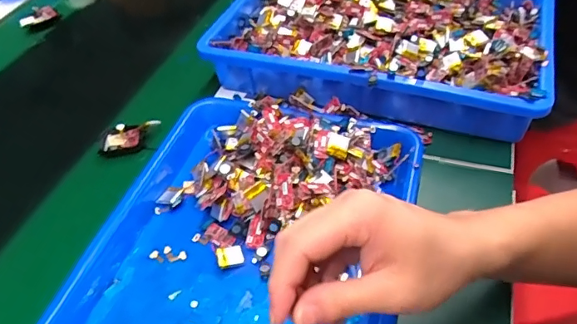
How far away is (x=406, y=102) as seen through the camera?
1.556ft

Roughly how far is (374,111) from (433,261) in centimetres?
27.6

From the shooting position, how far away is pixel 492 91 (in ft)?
1.45

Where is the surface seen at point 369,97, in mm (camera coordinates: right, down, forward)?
(86, -68, 488)

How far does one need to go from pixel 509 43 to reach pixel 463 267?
303 mm

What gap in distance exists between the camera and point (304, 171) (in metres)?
0.42

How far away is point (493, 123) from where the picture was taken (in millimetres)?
448

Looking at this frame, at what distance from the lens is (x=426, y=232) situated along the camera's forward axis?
254 mm

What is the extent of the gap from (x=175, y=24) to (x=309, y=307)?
53.60 inches

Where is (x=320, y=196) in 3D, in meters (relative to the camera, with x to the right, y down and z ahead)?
(0.028, 0.030, 0.402)

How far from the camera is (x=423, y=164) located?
47.5 cm

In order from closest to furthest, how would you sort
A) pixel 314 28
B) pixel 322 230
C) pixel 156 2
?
1. pixel 322 230
2. pixel 314 28
3. pixel 156 2

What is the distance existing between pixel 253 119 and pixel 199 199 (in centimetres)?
9.8

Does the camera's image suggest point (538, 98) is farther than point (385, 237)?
Yes

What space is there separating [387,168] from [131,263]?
247 mm

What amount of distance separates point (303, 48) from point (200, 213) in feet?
0.73

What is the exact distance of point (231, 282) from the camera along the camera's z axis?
1.276 ft

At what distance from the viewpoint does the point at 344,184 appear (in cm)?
42.1

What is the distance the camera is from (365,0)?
1.905 feet

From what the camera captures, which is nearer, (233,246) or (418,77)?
(233,246)

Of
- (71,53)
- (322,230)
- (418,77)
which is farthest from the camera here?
(71,53)

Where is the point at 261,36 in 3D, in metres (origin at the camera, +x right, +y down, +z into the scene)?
(-0.031, -0.149, 0.560)
